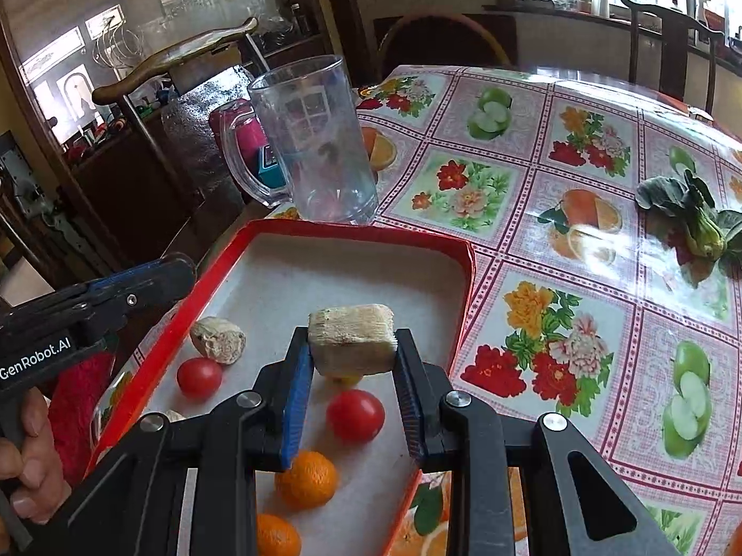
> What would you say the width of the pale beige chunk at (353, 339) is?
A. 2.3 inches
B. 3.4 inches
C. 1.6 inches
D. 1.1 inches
D
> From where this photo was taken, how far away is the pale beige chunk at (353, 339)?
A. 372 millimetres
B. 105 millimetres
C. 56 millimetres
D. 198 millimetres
B
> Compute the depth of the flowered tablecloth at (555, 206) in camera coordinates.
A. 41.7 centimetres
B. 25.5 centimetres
B
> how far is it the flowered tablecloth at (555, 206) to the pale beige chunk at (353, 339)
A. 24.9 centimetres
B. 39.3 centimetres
A
